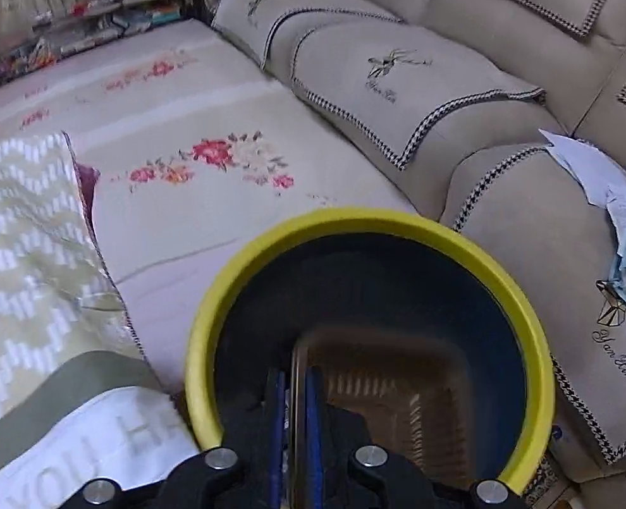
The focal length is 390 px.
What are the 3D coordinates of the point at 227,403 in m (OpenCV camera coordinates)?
(-0.051, 0.088, 0.217)

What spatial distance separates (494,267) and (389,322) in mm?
97

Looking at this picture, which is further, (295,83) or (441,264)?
(295,83)

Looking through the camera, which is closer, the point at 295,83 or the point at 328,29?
the point at 328,29

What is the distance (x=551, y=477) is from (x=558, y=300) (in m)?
0.480

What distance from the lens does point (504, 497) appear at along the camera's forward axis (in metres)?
0.059

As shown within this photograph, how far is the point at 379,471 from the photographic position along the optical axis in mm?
69

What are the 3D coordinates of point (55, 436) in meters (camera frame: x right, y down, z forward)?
(-0.111, 0.076, 0.127)

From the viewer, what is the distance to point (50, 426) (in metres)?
0.129

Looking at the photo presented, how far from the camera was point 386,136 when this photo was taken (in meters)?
0.906

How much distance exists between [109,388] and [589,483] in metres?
1.026

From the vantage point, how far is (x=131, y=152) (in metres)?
1.071

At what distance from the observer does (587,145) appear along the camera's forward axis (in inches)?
32.18

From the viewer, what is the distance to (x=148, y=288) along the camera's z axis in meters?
0.777

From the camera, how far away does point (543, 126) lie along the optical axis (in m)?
0.871

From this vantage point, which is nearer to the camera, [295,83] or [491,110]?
[491,110]

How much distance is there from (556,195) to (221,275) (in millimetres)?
684
